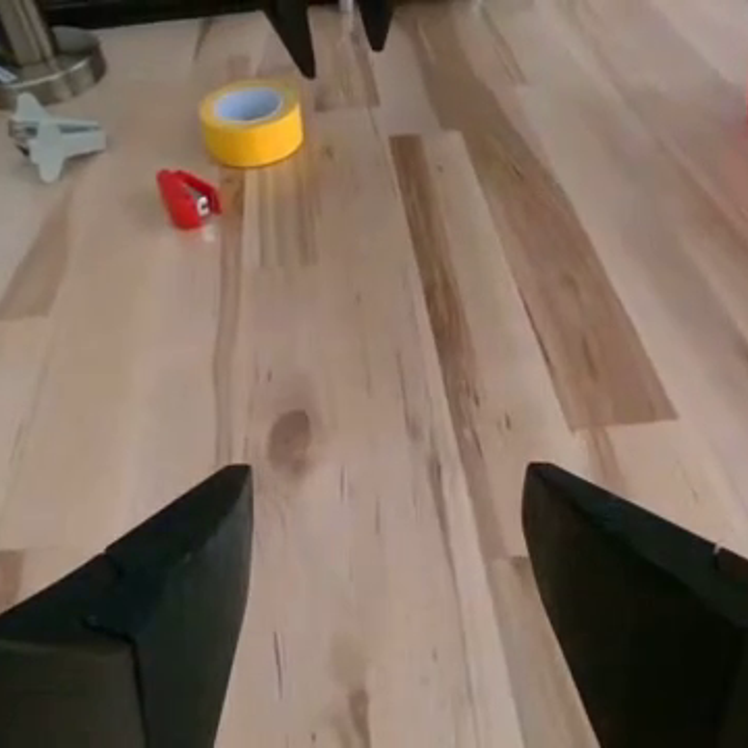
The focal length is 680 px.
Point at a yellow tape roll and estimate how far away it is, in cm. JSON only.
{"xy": [250, 115], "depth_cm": 42.2}
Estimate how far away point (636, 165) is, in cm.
37.6
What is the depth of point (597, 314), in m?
0.30
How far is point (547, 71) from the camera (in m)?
0.45
